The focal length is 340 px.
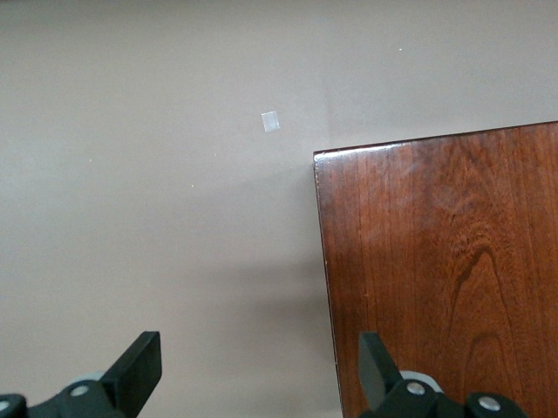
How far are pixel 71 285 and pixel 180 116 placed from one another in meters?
0.354

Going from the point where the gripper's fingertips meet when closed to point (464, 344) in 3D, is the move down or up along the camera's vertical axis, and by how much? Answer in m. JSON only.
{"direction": "down", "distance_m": 0.072}

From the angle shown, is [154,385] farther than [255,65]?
No

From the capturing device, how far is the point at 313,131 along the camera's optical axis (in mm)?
537

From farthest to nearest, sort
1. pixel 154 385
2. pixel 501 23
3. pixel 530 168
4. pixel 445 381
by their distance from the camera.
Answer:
pixel 501 23 → pixel 445 381 → pixel 530 168 → pixel 154 385

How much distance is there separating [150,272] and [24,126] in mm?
329

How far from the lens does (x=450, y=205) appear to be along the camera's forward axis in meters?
0.329

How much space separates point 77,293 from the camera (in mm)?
590

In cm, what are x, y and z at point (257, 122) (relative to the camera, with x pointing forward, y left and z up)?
(54.2, 3.9, 14.5)

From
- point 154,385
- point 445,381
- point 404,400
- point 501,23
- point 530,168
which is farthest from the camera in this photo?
point 501,23

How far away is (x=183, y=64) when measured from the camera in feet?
1.782

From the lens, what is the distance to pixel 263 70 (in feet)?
1.753

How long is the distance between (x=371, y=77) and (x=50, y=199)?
1.889 ft

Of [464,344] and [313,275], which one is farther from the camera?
[313,275]

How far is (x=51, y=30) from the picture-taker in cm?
55.7

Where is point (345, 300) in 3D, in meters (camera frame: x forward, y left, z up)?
(0.344, -0.065, -0.089)

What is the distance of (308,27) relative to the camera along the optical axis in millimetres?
524

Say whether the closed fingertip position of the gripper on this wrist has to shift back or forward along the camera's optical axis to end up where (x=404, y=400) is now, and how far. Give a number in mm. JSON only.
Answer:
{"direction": "back", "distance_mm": 65}

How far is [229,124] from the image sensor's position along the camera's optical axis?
54.5 centimetres

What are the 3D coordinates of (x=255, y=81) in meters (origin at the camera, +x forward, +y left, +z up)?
(0.536, 0.041, 0.209)

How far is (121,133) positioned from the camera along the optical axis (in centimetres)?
56.0

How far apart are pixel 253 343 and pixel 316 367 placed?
11.3 centimetres

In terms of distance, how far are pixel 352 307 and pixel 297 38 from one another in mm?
415

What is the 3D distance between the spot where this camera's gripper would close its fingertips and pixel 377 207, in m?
0.211

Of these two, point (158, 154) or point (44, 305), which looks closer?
point (158, 154)

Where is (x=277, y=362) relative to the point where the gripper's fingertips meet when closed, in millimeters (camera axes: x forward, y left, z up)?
(409, -3, -193)

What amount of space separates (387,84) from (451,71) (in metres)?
0.097
